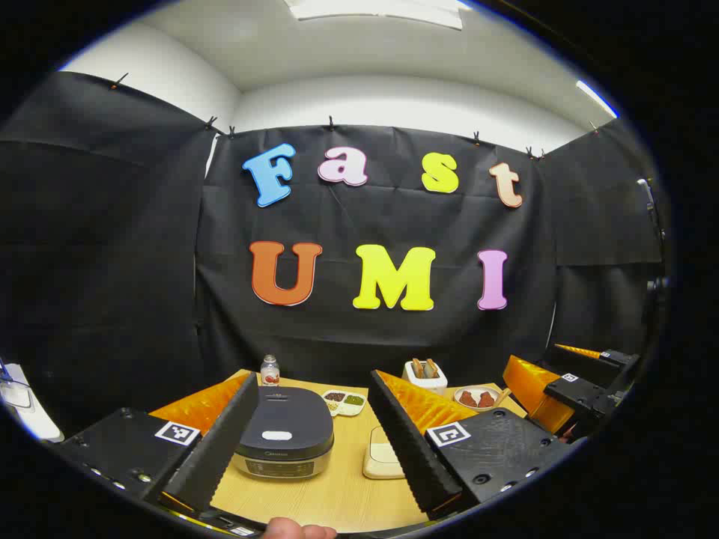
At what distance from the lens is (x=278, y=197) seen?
3.159 feet

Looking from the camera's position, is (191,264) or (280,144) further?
(280,144)

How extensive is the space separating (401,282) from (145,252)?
3.295 ft

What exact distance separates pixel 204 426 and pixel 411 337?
3.042 feet

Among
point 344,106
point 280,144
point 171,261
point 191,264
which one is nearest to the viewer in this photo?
point 171,261

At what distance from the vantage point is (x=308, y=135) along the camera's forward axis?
3.199ft

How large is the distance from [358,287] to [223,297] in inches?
22.64

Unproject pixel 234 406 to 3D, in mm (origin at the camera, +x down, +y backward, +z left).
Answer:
(77, -86, 57)

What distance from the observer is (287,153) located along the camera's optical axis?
0.96 m

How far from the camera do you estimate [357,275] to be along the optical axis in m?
0.94

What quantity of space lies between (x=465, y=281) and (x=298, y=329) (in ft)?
2.36

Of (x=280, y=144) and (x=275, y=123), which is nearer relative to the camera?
(x=280, y=144)

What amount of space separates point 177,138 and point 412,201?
1.09 m

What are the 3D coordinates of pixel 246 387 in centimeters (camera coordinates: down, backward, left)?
(7.6, -10.8, 6.1)

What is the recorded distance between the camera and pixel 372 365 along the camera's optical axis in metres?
0.89

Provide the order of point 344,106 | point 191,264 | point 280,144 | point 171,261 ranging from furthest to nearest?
1. point 344,106
2. point 280,144
3. point 191,264
4. point 171,261

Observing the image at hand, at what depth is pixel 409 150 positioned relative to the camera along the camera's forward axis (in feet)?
3.16

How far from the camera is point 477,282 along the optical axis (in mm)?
922

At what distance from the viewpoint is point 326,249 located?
3.121 ft

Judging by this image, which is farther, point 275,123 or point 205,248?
point 275,123

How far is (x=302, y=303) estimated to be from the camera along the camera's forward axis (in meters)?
0.92

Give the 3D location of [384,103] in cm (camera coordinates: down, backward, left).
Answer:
(-110.4, -108.5, -20.0)

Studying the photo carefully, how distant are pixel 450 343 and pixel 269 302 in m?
0.78
